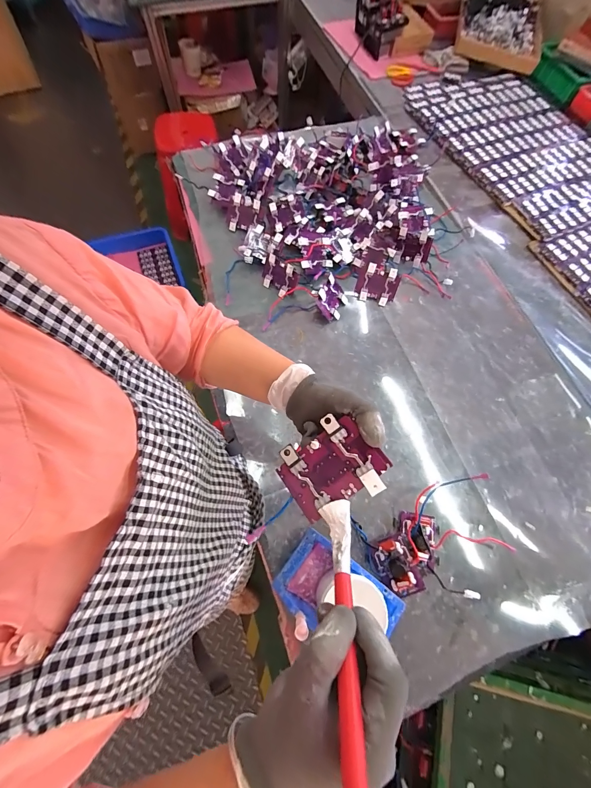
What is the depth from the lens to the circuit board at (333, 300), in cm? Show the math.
Opposite edges: (331, 272), (331, 321)
True span parallel to the image plane ≈ 11.8 cm
Span in pixels = 321 − 272 = 49 px
Focal length ≈ 320 px
Distance from the camera = focal length × true span / span in pixels = 320 × 11.8 / 49 = 77.1 cm
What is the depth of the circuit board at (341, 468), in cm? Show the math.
Opposite edges: (302, 511), (382, 450)
True span parallel to the image plane ≈ 9.8 cm
Span in pixels = √((382 − 302)² + (511 − 450)²) = 101 px
Distance from the camera = focal length × true span / span in pixels = 320 × 9.8 / 101 = 31.0 cm
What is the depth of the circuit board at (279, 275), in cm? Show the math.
Opposite edges: (263, 268), (297, 284)
True span parallel to the image plane ≈ 9.1 cm
Span in pixels = √((297 − 263)² + (284 − 268)²) = 38 px
Distance from the camera = focal length × true span / span in pixels = 320 × 9.1 / 38 = 76.6 cm
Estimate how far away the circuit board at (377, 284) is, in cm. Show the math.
Opposite edges: (357, 277), (397, 289)
True span parallel to the image plane ≈ 10.2 cm
Span in pixels = √((397 − 357)² + (289 − 277)²) = 42 px
Distance from the camera = focal length × true span / span in pixels = 320 × 10.2 / 42 = 77.7 cm
